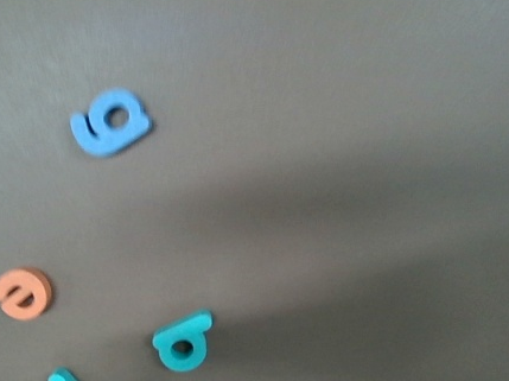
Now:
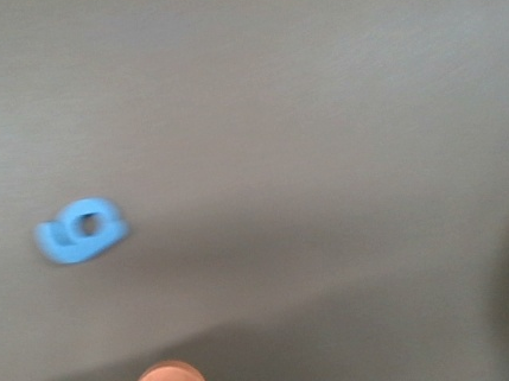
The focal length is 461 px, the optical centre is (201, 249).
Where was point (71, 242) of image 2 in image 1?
[100, 135]
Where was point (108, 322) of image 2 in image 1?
[136, 215]
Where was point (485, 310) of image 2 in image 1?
out of view
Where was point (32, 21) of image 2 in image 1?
out of view
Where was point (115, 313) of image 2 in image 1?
[143, 207]
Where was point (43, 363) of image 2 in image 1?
[77, 251]
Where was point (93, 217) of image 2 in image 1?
[118, 111]
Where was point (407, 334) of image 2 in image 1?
[454, 244]
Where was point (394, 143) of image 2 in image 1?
[454, 25]
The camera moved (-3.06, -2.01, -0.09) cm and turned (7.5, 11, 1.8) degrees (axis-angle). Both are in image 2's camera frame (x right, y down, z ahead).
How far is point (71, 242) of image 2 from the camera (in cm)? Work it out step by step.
In image 1: (100, 135)
Lens distortion: small
Without the rotation = (100, 135) rotated by (-7.5, -11, -1.8) degrees = (3, 197)
Shift in x = 3 - 71 = -68 px
Pixels from centre = 3 - 201 = -198 px
Depth = (focal length * move right - pixels from centre * move ahead) / shift = (461 * (-3.06) - (-198) * (-0.09)) / (-68) = (-1410.66 - 17.82) / (-68) = -1428.48 / (-68) = 21.0 cm
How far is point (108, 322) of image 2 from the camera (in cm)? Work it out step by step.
In image 1: (136, 215)
Lens distortion: small
Without the rotation = (136, 215) rotated by (-7.5, -11, -1.8) degrees = (42, 279)
Shift in x = 42 - 108 = -66 px
Pixels from centre = 42 - 201 = -159 px
Depth = (focal length * move right - pixels from centre * move ahead) / shift = (461 * (-3.06) - (-159) * (-0.09)) / (-66) = (-1410.66 - 14.31) / (-66) = -1424.97 / (-66) = 21.6 cm
